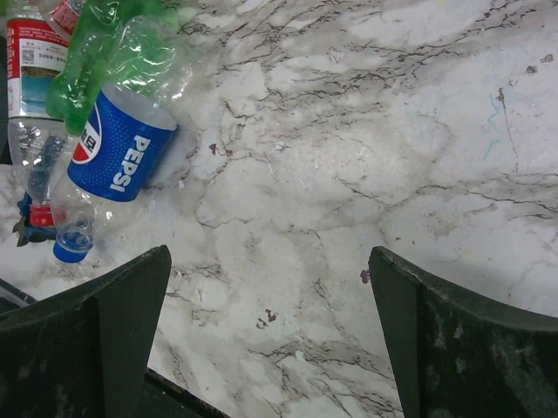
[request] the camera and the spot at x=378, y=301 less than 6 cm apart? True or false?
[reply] false
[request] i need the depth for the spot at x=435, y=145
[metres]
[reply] Roughly 0.189 m from the viewpoint.
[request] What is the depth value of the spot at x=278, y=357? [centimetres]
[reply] It's 24.5 cm away.
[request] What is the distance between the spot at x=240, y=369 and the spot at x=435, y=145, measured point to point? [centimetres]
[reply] Just about 21.1 cm.
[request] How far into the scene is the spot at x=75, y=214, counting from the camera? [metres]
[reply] Its depth is about 0.356 m.
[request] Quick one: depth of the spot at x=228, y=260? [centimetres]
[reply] I'd estimate 26.6 cm.
